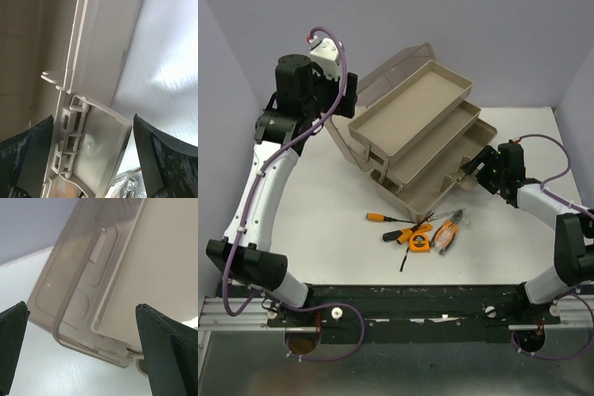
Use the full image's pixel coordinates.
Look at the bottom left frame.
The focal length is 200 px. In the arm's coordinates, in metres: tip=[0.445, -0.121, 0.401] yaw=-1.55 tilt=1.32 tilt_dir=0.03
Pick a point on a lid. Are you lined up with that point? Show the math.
Lid: pixel (82, 306)
Where the gripper would land if it went straight down: (92, 345)
Error right in the image: about -0.016 m
Error up in the image: about 0.062 m
Image right, in the arm's axes = (cos(yaw), sin(yaw)) = (cos(-1.55), sin(-1.55)) = (0.021, -1.000)
Image up, in the arm's axes = (-sin(yaw), cos(yaw)) = (1.000, 0.021)
Move = error right * image right + error up * image up = -0.016 * (0.021, -1.000) + 0.062 * (1.000, 0.021) = (0.062, 0.017) m
New position = tip + move = (0.445, -0.121) + (0.062, 0.017) = (0.507, -0.104) m
Length of the move = sqrt(0.062^2 + 0.017^2) = 0.064 m
Lined up (within 0.02 m)? 0.064 >= 0.02, so no
